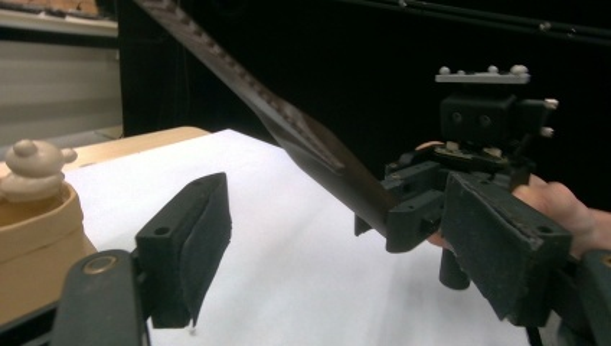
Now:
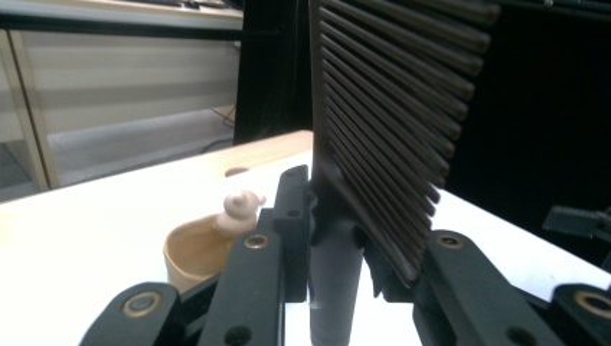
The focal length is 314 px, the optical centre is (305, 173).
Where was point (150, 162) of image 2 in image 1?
hidden
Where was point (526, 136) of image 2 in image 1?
[405, 119]
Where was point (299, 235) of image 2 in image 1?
on the gripper
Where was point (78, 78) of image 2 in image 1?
out of view
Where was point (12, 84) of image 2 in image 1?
out of view
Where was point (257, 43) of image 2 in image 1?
[137, 51]
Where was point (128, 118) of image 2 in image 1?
out of view
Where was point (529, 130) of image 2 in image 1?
[406, 113]
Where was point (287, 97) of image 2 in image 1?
[182, 108]
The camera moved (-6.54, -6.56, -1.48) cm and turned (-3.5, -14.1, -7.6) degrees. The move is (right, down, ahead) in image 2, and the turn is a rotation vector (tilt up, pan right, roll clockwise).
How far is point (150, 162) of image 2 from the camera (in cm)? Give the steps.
Match in image 1: hidden, so can't triangulate
Estimated depth ≈ 154.7 cm
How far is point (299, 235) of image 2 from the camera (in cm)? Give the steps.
Match in image 1: it moves with the camera, so can't triangulate
Estimated depth ≈ 7.8 cm
